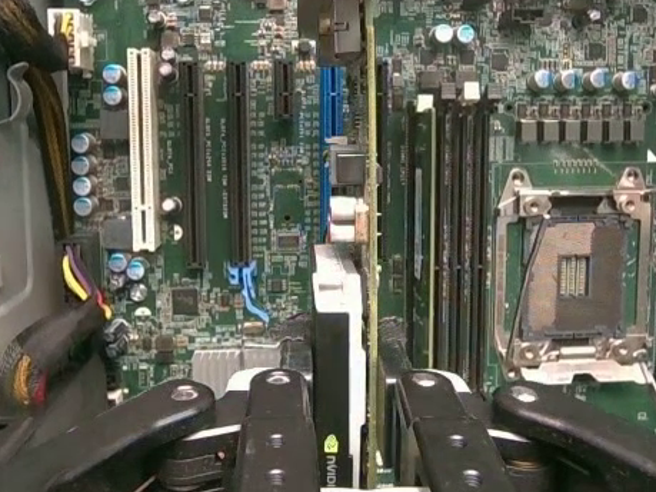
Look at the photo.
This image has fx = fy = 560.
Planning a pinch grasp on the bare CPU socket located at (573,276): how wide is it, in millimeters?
Around 76 millimeters across.
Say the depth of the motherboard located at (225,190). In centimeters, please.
25.3 centimeters from the camera.
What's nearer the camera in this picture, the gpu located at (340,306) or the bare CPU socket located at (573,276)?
Pretty sure it's the gpu.
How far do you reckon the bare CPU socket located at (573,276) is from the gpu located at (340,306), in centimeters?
That's roughly 18.4 centimeters.
